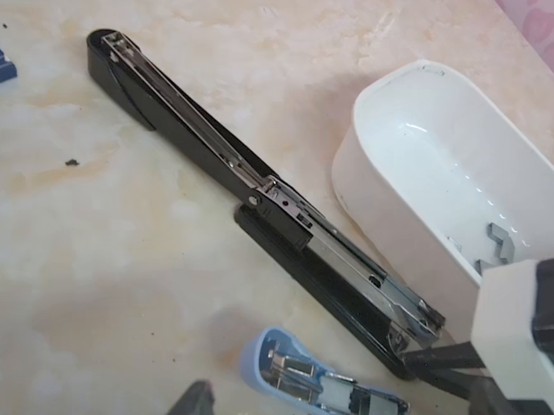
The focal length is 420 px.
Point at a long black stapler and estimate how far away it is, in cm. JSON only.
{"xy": [364, 296], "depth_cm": 26.9}
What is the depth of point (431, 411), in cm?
26.2
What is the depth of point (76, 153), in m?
0.248
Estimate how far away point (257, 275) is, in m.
0.258
